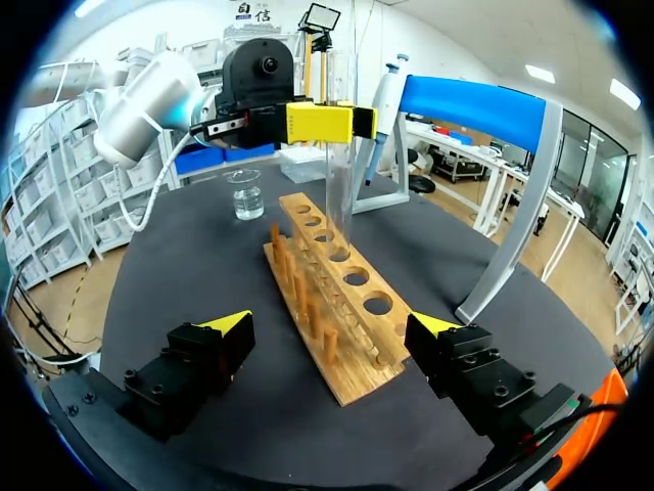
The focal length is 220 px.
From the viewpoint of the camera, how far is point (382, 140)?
0.300m

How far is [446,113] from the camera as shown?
0.215 m

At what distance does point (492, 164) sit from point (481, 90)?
156.9 centimetres

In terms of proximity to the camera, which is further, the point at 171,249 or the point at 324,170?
the point at 324,170

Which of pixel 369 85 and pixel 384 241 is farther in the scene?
pixel 369 85

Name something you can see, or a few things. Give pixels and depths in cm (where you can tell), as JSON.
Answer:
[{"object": "beaker", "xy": [246, 193]}, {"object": "blue stand", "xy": [474, 101], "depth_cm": 17.6}, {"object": "pipette", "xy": [378, 101], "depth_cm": 27.8}]

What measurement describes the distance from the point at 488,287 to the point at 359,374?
166mm

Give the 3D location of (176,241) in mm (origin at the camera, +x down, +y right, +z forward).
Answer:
(6, -298, 337)

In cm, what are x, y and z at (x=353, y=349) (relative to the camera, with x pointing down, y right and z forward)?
(10.5, 2.1, 18.6)

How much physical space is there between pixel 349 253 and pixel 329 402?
14.1 cm

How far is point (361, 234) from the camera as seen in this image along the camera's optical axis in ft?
1.188

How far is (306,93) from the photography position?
142.1cm

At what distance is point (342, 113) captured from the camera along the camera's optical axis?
0.106 m

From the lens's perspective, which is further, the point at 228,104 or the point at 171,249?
the point at 171,249

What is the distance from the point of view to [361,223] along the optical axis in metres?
0.392

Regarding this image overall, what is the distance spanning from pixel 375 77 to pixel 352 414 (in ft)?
9.870

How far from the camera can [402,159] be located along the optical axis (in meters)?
0.405

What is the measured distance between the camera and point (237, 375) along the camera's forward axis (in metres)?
0.168
